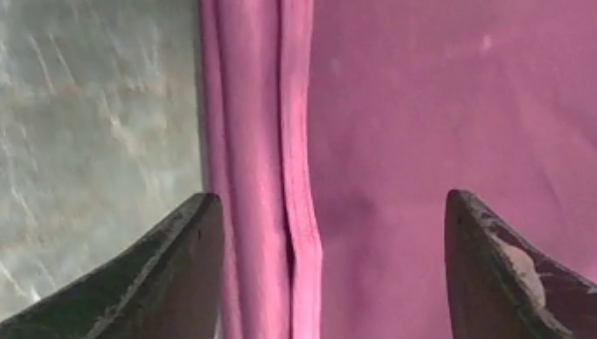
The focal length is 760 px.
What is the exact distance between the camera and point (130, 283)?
10.0 centimetres

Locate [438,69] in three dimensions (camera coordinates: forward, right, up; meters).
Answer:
(0.188, 0.035, 0.025)

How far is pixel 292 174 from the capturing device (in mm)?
185

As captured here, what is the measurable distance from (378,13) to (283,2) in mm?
25

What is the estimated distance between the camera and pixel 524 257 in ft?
0.350

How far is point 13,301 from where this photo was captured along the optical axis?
18.9 centimetres

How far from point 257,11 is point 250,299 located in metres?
0.078

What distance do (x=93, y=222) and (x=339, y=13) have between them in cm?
7.6

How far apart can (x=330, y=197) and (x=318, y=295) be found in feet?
0.097

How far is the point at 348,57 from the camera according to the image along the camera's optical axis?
17.7 centimetres

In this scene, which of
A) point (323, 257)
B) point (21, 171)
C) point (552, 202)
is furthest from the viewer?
point (552, 202)

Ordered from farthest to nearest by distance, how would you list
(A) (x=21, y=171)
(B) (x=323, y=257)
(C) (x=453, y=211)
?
(B) (x=323, y=257) → (A) (x=21, y=171) → (C) (x=453, y=211)

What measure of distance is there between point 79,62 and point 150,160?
0.029 meters

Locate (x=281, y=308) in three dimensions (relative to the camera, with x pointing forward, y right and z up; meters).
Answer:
(0.204, -0.004, -0.036)

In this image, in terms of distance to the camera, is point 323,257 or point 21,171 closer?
point 21,171

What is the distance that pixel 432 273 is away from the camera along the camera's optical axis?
222mm

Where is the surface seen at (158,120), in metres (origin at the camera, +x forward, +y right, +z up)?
(0.177, -0.032, 0.012)

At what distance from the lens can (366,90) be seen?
184 mm

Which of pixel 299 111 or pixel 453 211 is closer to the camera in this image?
pixel 453 211

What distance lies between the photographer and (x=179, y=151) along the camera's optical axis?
18.3 centimetres

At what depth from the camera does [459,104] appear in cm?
19.6

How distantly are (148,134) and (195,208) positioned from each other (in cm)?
4.7
